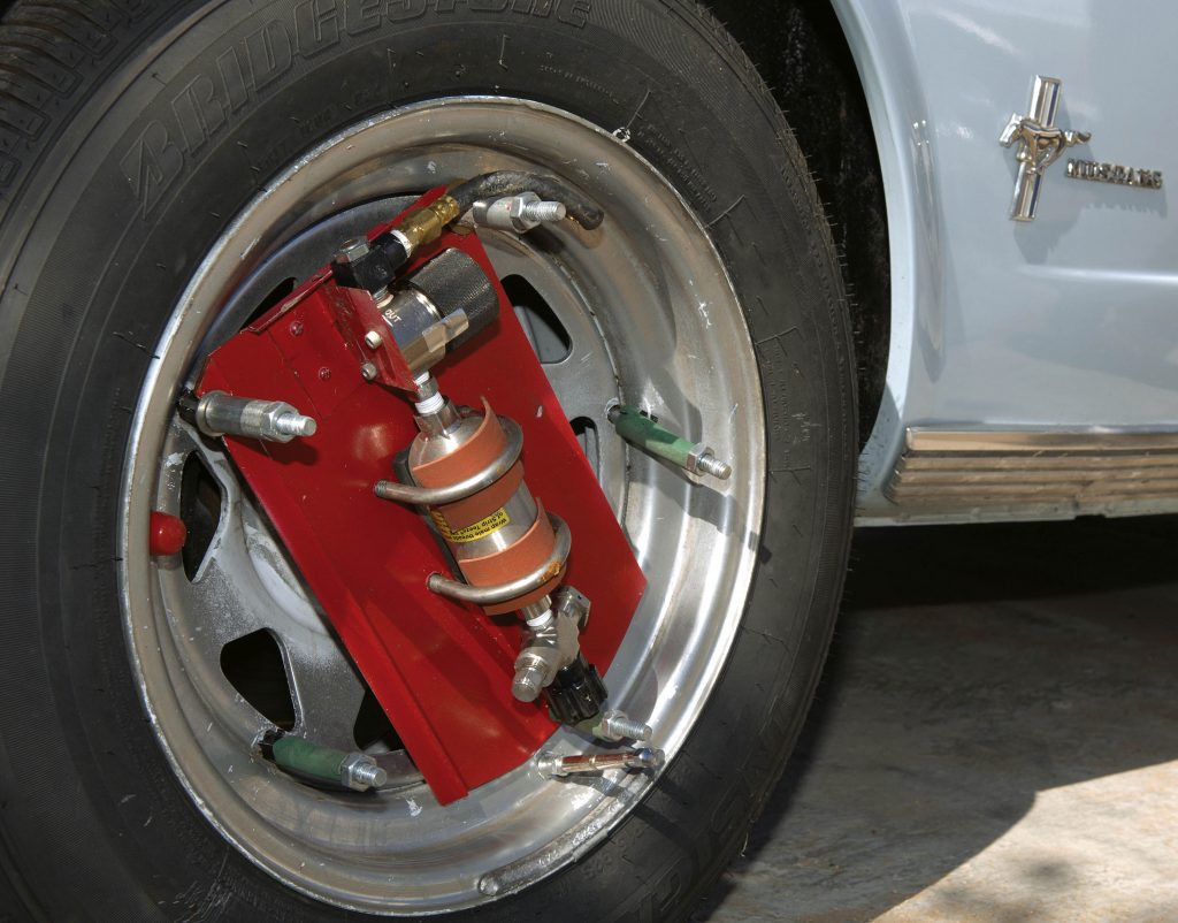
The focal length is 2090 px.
Input: Would the red mounting plate make it through a 0.07 m-wide passage?
Output: nope
Input: Grasp planning: width of the copper cylinder? No need to be exact.
Output: 0.05 m
Input: The copper cylinder — depth? No need to be exact.
Output: 0.98 m
Input: Estimate depth: the red mounting plate. No need to be exact.
Output: 1.00 m
Input: The copper cylinder — real length? No need to be exact.
Output: 0.09 m
Input: Find the depth of the metal tubing seen at <463, 485>. No need to be exact.
Output: 0.96 m
